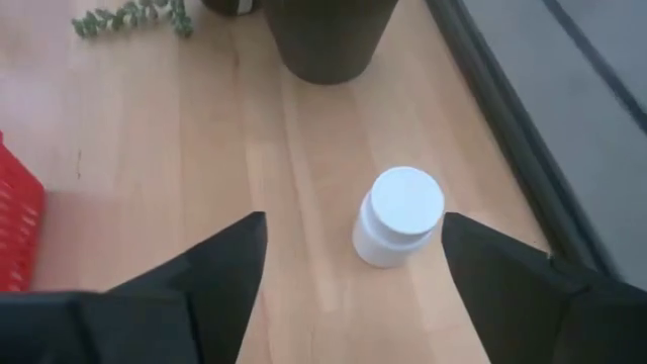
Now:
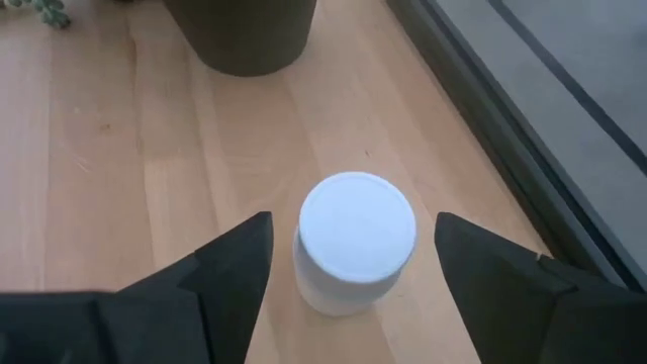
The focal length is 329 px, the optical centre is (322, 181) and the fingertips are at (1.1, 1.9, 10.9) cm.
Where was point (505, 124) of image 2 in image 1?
[520, 134]
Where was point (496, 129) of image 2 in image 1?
[512, 137]
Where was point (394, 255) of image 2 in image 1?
[427, 224]
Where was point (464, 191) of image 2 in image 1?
[484, 191]
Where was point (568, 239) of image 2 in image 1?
[560, 234]
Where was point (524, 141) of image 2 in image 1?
[534, 149]
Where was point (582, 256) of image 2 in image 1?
[569, 247]
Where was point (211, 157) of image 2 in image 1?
[295, 152]
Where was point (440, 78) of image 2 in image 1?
[474, 93]
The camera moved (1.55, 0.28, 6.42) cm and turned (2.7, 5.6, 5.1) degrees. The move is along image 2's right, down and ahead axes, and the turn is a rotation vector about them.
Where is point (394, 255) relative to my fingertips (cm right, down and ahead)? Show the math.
In image 1: (427, 224)
Lens distortion: small
Corrected for the turn = (427, 224) rotated by (-2.7, -5.6, -5.1) degrees = (397, 231)
Disparity in y = 231 - 255 = -24 px
Pixels from centre = 231 - 181 = 50 px
Depth = (focal length * move down - pixels from centre * move ahead) / disparity = (329 * 0.28 - 50 * 6.42) / (-24) = (92.12 - 321) / (-24) = -228.88 / (-24) = 9.5 cm
Right of the camera = (x - centre x) * depth / focal length = (394 - 322) * 9.5 / 329 = 2.1 cm
Down from the camera = (y - centre y) * depth / focal length = (255 - 181) * 9.5 / 329 = 2.1 cm
From the fingertips = (right, down, depth) - fingertips = (2.1, 2.1, 9.5) - (1.1, 1.9, 10.9) = (1.0, 0.2, -1.4) cm
Between the fingers? yes
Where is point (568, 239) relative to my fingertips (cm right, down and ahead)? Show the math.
In image 1: (560, 234)
Lens distortion: small
Corrected for the turn = (560, 234) rotated by (-2.7, -5.6, -5.1) degrees = (520, 227)
Disparity in x = 520 - 568 = -48 px
Pixels from centre = 520 - 322 = 198 px
Depth = (focal length * move right - pixels from centre * move ahead) / disparity = (329 * 1.55 - 198 * 6.42) / (-48) = (509.95 - 1271.16) / (-48) = -761.21 / (-48) = 15.9 cm
Right of the camera: about 12.1 cm
Down from the camera: about 2.8 cm
From the fingertips = (right, down, depth) - fingertips = (12.1, 2.8, 15.9) - (1.1, 1.9, 10.9) = (11.0, 0.9, 5.0) cm
Between the fingers? no
